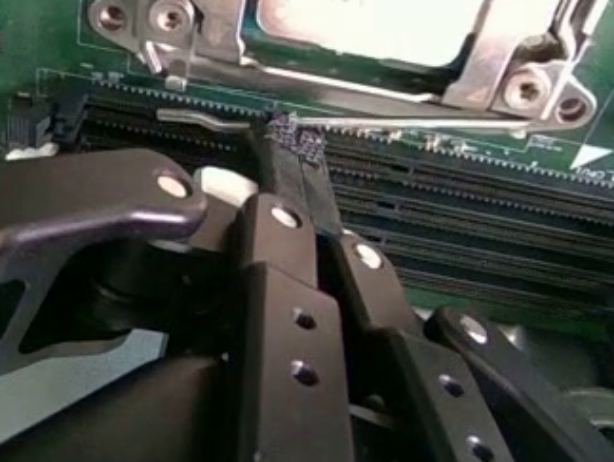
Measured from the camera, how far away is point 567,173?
169 mm

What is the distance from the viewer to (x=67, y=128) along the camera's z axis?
0.483 ft

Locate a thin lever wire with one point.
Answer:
(192, 116)

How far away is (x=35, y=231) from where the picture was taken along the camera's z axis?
3.42 inches

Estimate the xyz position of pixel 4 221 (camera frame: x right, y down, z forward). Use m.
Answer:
(-0.035, -0.001, 0.085)

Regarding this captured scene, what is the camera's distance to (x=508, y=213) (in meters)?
0.173

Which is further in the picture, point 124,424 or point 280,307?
point 280,307

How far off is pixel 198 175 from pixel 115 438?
2.49 inches

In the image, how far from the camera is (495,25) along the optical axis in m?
0.138

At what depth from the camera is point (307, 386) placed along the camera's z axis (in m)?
0.084

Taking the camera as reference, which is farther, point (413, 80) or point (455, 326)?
point (413, 80)

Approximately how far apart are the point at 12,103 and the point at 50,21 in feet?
0.072

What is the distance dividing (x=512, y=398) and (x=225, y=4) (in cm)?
8.3

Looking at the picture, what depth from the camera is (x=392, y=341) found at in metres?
0.104

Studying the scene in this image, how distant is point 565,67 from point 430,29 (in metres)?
0.027

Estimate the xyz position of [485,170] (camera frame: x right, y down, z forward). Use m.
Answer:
(0.038, -0.013, 0.166)

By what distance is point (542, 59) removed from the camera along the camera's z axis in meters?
0.145

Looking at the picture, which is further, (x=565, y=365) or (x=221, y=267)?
(x=565, y=365)
